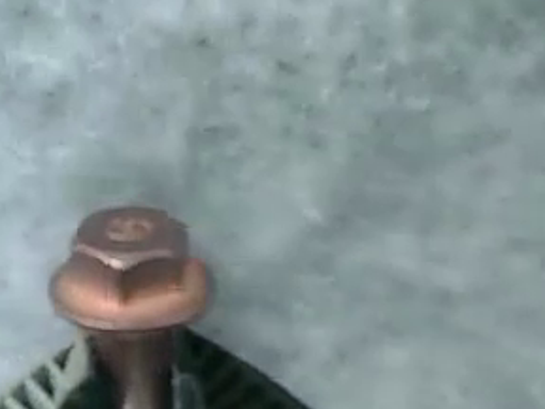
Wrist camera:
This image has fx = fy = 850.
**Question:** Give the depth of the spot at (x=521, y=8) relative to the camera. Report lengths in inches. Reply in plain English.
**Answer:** Measured from the camera, the spot at (x=521, y=8) is 4.9 inches away.

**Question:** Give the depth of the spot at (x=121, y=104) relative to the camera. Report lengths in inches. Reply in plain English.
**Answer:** Measured from the camera, the spot at (x=121, y=104) is 4.7 inches away.

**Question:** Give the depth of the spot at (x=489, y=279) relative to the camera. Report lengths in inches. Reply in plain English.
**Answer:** Measured from the camera, the spot at (x=489, y=279) is 5.2 inches away.

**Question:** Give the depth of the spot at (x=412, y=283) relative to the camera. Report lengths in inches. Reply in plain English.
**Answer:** Measured from the camera, the spot at (x=412, y=283) is 5.2 inches away.

